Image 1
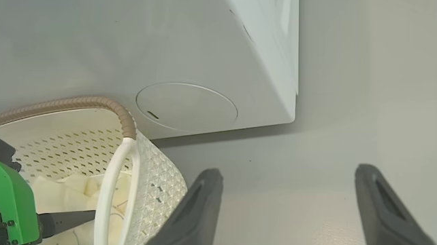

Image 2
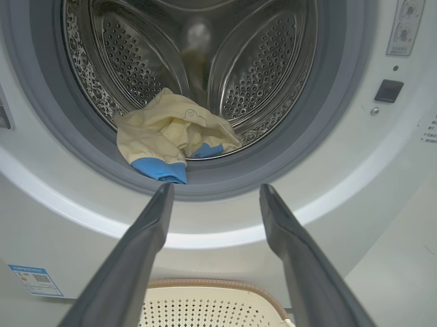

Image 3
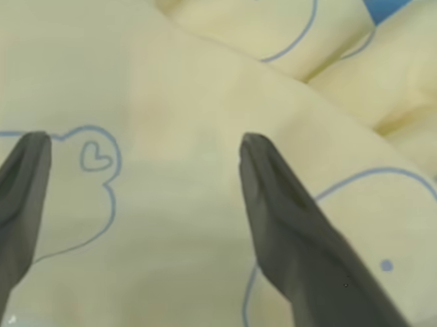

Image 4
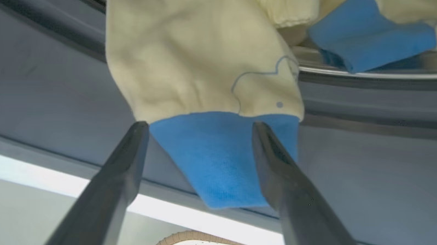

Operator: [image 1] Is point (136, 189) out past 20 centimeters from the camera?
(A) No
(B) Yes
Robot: B
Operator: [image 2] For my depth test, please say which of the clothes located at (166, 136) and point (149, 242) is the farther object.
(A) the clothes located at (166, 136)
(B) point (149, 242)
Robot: A
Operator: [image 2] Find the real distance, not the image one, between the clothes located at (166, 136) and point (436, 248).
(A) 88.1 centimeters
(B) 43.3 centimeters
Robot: A
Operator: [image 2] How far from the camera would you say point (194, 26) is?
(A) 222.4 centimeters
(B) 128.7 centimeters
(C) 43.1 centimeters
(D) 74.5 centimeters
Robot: C
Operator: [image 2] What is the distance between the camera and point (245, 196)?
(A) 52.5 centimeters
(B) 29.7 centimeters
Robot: B
